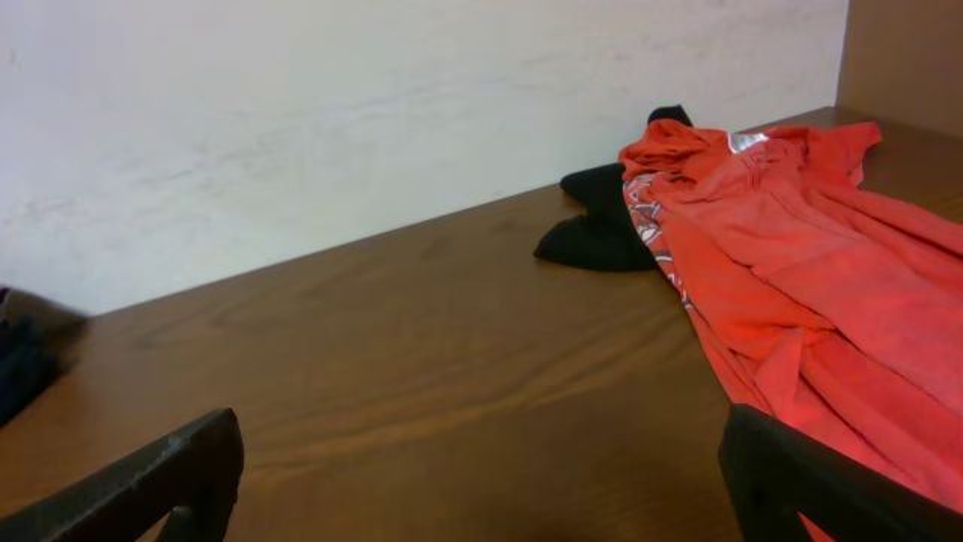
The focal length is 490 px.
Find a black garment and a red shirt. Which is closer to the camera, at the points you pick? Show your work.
Black garment: at (593, 226), depth ≈ 47.7 cm
Red shirt: at (783, 301), depth ≈ 32.0 cm
Compare the depths: 32.0 < 47.7
Closer to the camera: red shirt
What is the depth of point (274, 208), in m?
0.59
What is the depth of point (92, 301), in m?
0.61
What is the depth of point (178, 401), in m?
0.42
